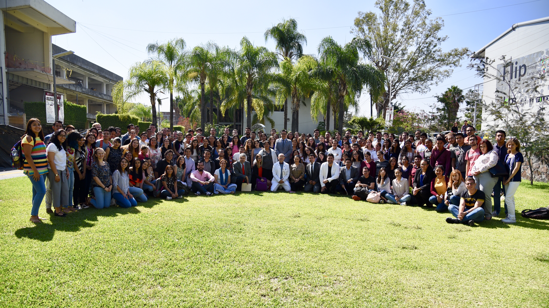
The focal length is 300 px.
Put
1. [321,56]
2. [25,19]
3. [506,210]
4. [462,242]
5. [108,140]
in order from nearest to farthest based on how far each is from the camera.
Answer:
[462,242]
[506,210]
[108,140]
[321,56]
[25,19]

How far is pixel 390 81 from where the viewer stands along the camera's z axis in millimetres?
31188

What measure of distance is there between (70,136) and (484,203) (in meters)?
8.92

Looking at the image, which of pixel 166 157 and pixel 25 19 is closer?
pixel 166 157

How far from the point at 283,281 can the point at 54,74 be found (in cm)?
2465

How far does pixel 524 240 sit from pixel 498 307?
2.85 metres

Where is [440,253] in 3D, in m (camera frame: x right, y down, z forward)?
(2.53, 1.52, 4.55)

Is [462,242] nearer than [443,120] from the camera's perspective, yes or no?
Yes

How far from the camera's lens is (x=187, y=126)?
4734 cm

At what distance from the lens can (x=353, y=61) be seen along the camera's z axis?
723 inches

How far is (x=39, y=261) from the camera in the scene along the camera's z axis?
3.93 m

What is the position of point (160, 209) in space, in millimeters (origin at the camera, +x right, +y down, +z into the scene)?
(-2620, 1265, 6832)

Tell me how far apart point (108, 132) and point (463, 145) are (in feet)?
30.6

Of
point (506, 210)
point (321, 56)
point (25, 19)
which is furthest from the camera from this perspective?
point (25, 19)

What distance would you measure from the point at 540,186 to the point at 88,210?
15.0 meters

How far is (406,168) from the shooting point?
27.9 ft

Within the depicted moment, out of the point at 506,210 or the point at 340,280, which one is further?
the point at 506,210

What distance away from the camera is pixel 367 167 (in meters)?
8.91

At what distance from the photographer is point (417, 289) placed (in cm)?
348

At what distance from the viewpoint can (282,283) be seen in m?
3.57

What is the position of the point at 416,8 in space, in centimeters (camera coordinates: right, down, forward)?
(1352, -1388, 2839)

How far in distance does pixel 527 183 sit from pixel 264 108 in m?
21.7

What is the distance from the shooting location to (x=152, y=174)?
8469mm
